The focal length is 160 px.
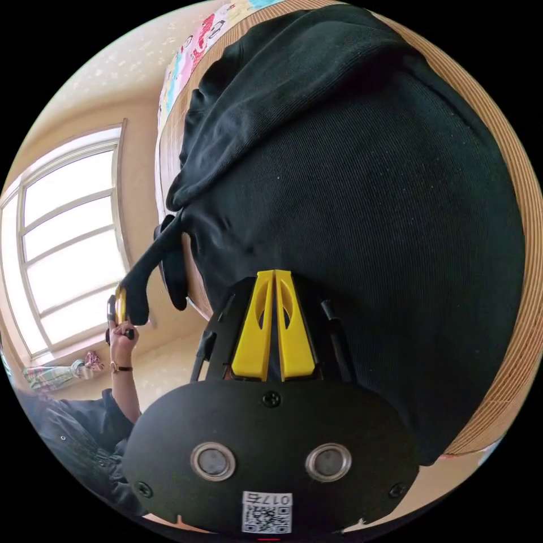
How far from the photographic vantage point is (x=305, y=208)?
10.6cm

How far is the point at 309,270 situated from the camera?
11.9 cm
